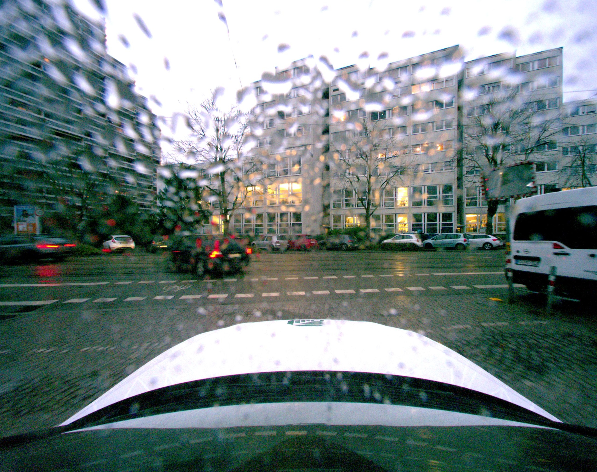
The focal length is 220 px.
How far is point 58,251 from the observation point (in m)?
12.3

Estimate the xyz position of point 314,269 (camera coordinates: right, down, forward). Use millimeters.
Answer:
(534, 1487, 9643)

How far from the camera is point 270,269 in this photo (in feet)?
32.3

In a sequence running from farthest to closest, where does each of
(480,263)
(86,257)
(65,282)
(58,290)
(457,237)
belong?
(457,237) > (86,257) > (480,263) > (65,282) > (58,290)

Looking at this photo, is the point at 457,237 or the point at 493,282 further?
the point at 457,237

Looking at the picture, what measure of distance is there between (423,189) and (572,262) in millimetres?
29173

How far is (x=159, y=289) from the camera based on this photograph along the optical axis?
22.1ft

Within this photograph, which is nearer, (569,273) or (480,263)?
(569,273)

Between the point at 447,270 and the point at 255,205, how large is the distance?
2524 cm

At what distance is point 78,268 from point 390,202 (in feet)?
107

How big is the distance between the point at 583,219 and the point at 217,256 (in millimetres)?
9159

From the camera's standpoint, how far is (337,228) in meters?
33.6

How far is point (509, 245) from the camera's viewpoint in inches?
229

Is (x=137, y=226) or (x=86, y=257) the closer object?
(x=86, y=257)

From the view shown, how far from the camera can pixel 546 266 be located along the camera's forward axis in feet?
16.2

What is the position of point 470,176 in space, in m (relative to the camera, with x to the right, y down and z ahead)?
(23.86, -8.20, 31.83)

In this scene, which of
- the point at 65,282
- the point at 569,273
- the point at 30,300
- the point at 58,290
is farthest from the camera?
the point at 65,282

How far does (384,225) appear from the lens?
3722 centimetres

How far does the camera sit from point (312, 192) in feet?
100

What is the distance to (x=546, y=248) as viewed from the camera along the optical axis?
196 inches

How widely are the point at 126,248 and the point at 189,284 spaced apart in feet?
51.9

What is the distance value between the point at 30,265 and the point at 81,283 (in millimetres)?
15368

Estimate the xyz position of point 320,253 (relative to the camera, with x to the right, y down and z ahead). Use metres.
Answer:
(1.39, 1.46, 17.24)
